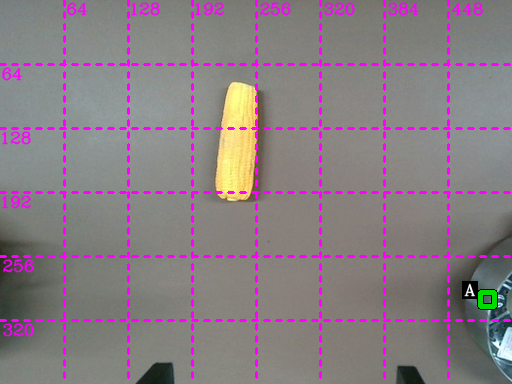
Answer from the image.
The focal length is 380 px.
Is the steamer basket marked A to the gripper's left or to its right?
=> right
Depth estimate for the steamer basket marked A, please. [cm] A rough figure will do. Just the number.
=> 53
